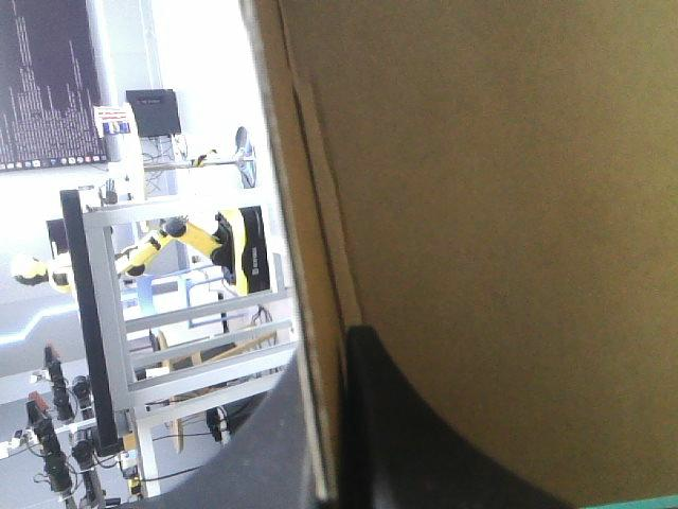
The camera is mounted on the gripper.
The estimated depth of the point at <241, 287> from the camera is 276.0 cm.
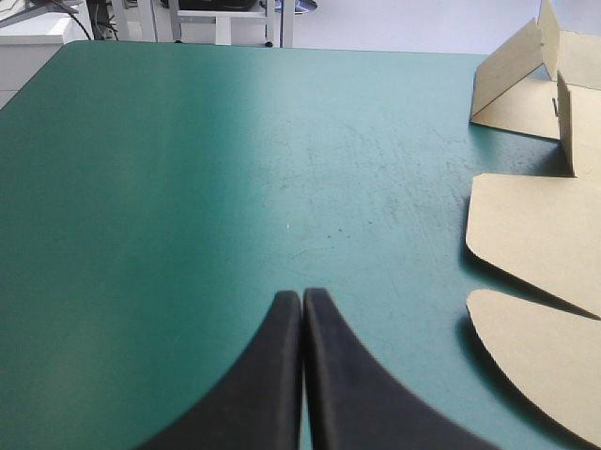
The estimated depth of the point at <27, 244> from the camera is 38.4 cm.
